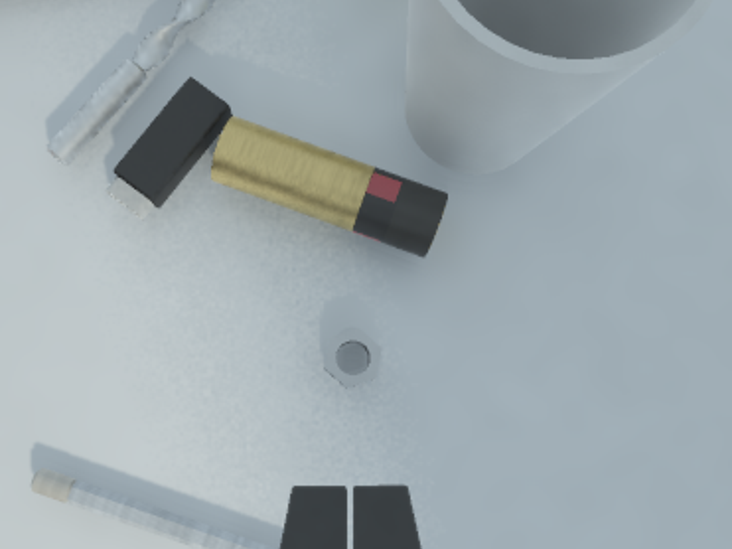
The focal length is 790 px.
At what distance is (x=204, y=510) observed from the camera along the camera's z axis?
0.24m

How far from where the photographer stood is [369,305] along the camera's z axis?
0.821 feet

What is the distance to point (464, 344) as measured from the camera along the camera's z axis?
250 millimetres

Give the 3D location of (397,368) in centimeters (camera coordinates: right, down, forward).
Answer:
(1.0, 3.0, 24.7)

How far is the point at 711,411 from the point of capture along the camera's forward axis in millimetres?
252

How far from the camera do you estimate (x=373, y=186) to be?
0.23 metres

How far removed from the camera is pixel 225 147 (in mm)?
234

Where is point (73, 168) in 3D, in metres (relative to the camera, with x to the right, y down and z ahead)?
(-0.093, -0.033, 0.251)

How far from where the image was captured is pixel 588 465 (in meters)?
0.25

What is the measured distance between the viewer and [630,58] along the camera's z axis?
0.16m

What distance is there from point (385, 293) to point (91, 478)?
4.22 inches

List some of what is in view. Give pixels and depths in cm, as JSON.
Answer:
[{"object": "battery", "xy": [328, 186], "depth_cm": 23.5}, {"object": "plug", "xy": [168, 149], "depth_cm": 24.3}, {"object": "nut", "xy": [362, 342], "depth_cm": 24.0}]
